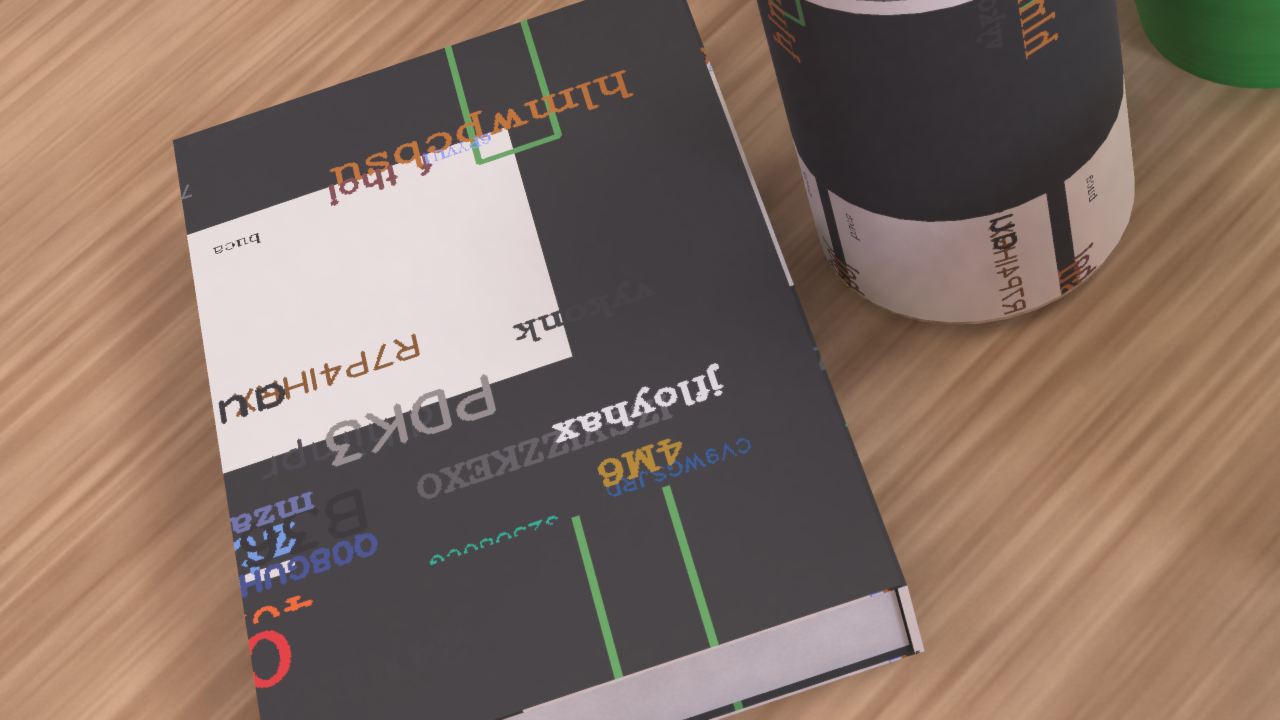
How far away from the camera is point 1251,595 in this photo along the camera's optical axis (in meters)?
0.49

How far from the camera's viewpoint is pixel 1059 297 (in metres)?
0.54

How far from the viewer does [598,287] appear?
1.784 feet

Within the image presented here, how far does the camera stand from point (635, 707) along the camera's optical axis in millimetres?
492

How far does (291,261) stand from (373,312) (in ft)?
0.10

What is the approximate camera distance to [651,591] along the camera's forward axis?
49.0 cm

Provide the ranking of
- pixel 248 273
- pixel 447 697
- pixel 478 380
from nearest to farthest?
pixel 447 697 → pixel 478 380 → pixel 248 273

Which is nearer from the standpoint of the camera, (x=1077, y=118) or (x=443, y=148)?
(x=1077, y=118)

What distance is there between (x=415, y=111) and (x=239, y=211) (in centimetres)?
4.9

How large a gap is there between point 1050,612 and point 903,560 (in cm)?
3.4

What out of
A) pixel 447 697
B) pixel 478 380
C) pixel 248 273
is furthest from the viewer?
pixel 248 273

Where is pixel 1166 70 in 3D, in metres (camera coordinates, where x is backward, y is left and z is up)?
(-0.581, -0.127, 0.070)

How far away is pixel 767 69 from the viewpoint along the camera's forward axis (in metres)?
0.61

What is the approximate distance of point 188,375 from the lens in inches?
23.32

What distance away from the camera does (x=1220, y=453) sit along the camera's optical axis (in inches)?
20.10

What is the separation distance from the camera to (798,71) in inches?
19.67

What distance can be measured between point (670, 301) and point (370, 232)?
8.0 cm

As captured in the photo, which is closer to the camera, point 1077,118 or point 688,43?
point 1077,118

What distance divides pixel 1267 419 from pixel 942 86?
104 millimetres

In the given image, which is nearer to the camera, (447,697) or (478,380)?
(447,697)

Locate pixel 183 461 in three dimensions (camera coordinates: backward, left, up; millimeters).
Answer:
(-575, 109, -24)

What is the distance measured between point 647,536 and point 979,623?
0.232 ft

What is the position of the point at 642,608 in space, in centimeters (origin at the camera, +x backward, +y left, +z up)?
(-48.8, -0.1, -5.0)
